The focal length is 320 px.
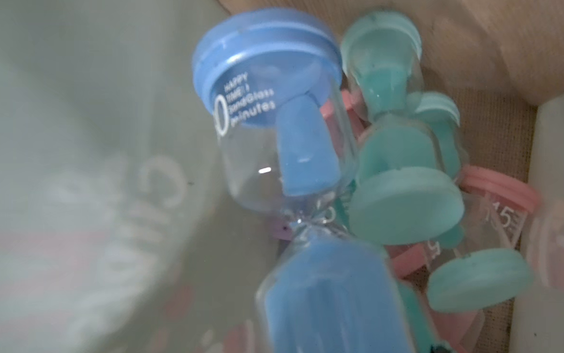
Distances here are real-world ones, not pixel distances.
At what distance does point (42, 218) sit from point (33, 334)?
3.2 centimetres

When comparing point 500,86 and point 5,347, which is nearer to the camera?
point 5,347

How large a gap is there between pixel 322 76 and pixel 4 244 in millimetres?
88

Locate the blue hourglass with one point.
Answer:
(323, 301)

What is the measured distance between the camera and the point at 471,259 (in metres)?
0.113

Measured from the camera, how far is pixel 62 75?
89 millimetres

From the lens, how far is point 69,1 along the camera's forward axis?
0.278ft

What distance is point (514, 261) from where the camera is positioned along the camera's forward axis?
0.107 meters

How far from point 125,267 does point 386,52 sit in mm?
123

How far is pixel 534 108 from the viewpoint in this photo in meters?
0.171

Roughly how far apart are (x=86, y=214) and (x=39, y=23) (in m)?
0.047

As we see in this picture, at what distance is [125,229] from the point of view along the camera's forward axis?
4.54 inches

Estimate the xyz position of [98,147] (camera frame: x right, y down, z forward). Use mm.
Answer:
(-49, -7, 101)

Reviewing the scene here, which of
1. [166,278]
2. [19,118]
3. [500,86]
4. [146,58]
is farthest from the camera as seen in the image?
[500,86]

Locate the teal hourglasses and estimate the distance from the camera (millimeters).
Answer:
(402,181), 104 millimeters

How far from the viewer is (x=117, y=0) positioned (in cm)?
9.3

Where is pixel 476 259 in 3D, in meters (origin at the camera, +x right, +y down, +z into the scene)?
(0.075, 0.030, 0.112)

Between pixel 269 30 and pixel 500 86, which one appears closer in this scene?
pixel 269 30

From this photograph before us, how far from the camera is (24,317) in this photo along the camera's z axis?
10.0cm
